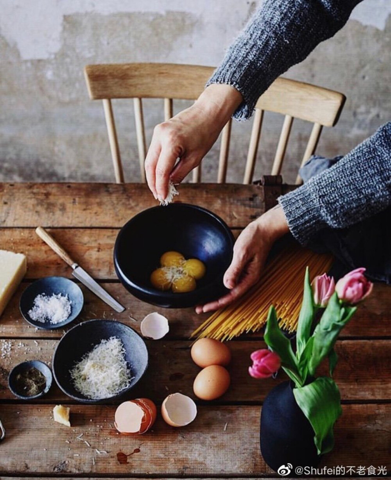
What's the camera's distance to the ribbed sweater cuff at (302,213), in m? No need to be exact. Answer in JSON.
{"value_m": 1.2}
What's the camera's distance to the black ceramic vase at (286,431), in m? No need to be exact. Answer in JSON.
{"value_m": 1.0}
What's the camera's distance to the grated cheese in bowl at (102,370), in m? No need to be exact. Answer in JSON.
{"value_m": 1.1}
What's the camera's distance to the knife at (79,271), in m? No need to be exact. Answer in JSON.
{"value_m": 1.3}
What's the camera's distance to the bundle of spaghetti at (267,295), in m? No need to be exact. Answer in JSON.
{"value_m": 1.2}
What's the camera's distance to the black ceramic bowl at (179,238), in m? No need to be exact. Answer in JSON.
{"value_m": 1.3}
